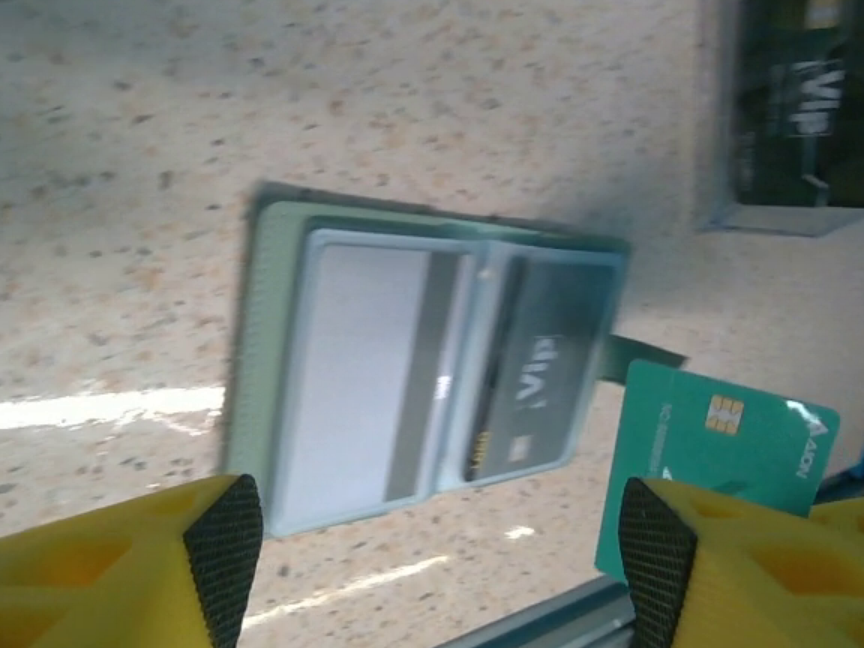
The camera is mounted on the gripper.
Is the teal credit card at (756, 446) located left or right of the gripper in the camera view? Right
Which lateral direction should the end effector move to line up with the dark Vip card at (554, 308)? Right
To get to the dark Vip card at (554, 308), what vertical direction in the photo does the teal credit card at (756, 446) need to move in? Up
